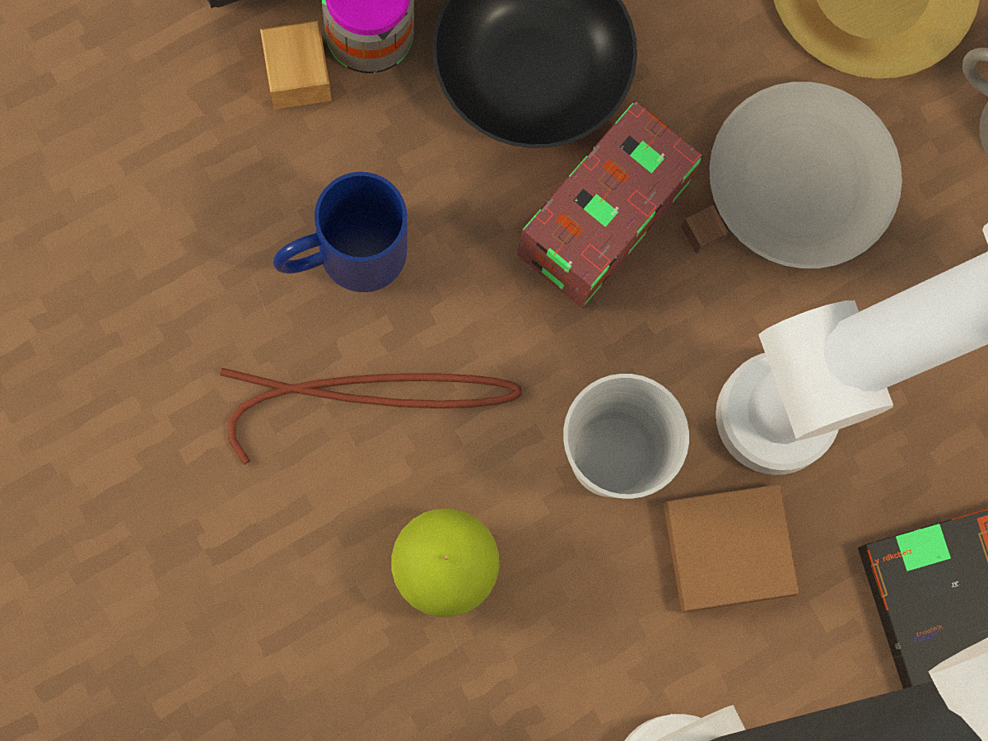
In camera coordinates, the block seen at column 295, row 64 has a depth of 151 cm.
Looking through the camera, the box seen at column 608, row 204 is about 147 cm away.
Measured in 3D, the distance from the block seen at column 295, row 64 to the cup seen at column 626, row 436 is 38 cm.
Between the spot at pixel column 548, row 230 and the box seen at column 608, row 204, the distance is 5 cm.
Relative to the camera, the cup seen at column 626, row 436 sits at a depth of 151 cm.
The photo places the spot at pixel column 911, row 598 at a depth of 147 cm.
